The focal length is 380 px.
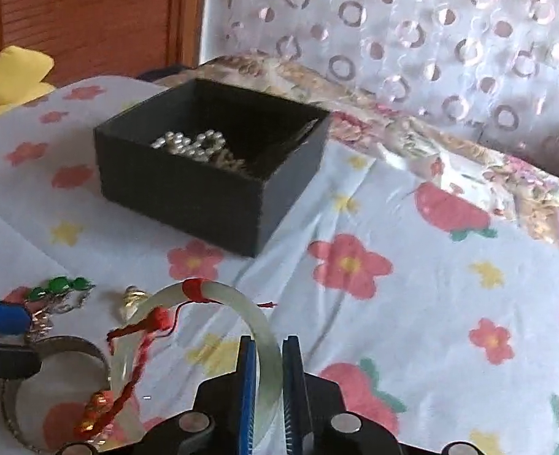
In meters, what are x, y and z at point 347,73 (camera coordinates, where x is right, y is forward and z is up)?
(0.376, 1.948, 0.849)

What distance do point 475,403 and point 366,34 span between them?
1996mm

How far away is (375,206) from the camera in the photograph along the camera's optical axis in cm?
29.7

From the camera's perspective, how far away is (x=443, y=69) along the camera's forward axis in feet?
5.607

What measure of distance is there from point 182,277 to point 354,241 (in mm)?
119

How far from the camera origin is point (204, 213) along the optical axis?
22.2 centimetres

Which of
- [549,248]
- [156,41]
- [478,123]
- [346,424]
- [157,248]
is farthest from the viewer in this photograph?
[478,123]

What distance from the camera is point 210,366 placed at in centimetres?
17.0

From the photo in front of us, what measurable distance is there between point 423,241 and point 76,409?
25.1 cm

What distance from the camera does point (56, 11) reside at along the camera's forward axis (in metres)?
0.739

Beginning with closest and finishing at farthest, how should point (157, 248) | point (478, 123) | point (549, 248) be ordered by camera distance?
point (157, 248)
point (549, 248)
point (478, 123)

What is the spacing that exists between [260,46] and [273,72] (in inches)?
37.46

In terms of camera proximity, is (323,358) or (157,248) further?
(157,248)

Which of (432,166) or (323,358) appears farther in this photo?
(432,166)

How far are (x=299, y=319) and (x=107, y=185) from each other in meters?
0.161

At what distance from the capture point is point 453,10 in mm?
1514

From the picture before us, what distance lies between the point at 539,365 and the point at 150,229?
0.896ft

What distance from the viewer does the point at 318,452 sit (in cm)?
7.1

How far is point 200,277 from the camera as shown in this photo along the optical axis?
0.699 ft

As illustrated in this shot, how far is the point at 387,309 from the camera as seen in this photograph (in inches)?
8.44

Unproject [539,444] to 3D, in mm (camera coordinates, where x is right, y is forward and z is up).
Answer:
(149, 150, -118)

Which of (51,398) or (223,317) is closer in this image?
(51,398)

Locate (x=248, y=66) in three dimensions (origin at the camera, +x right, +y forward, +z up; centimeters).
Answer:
(-10.6, 126.2, 57.5)
